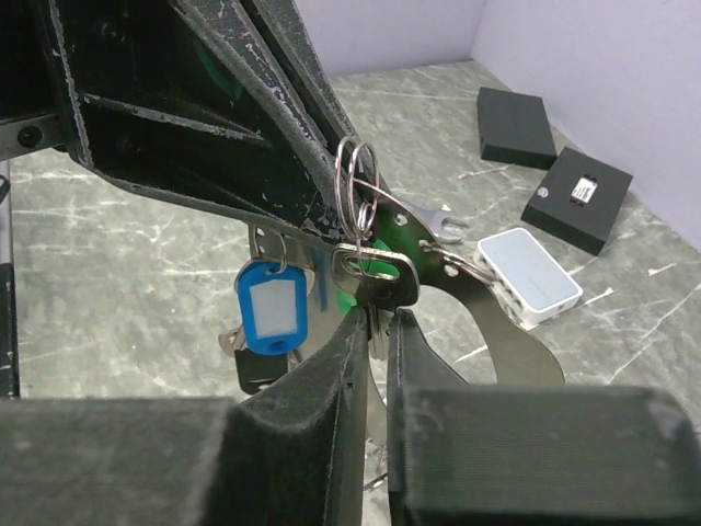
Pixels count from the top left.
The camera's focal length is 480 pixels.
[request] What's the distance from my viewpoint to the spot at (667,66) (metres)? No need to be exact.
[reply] approx. 0.53 metres
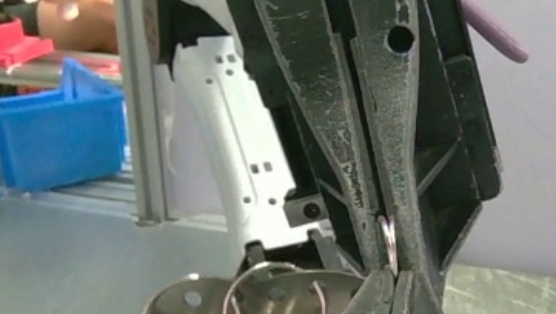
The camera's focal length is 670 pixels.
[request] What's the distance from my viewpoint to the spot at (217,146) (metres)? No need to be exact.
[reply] approx. 0.53 metres
